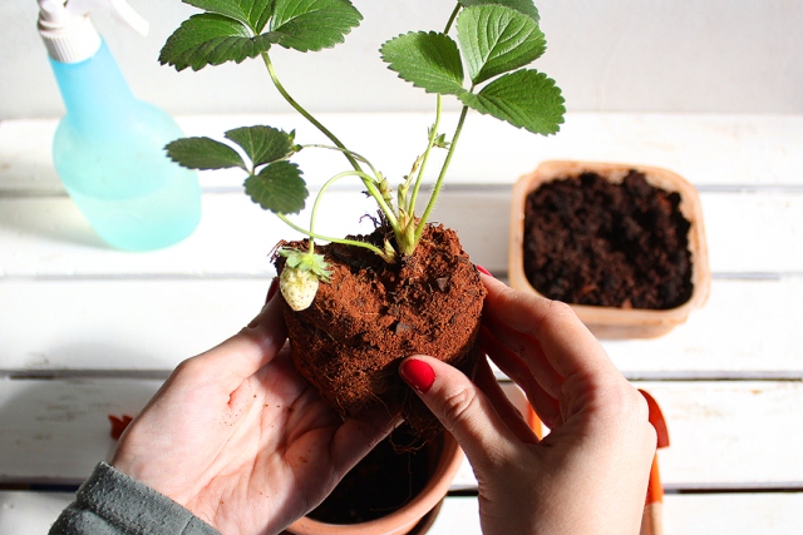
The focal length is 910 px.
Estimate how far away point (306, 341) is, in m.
0.43
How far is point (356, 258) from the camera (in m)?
0.43
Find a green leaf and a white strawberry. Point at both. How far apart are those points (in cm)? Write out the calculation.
Green leaf: at (211, 43), depth ~ 38.3 cm
White strawberry: at (301, 277), depth ~ 38.0 cm
Gap across the image ~ 10.6 cm
Depth gap = 38.3 - 38.0 = 0.3 cm
Total distance = sqrt(gap across the image**2 + depth gap**2) = sqrt(10.6**2 + 0.3**2) = 10.6 cm
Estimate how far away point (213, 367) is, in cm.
43.5
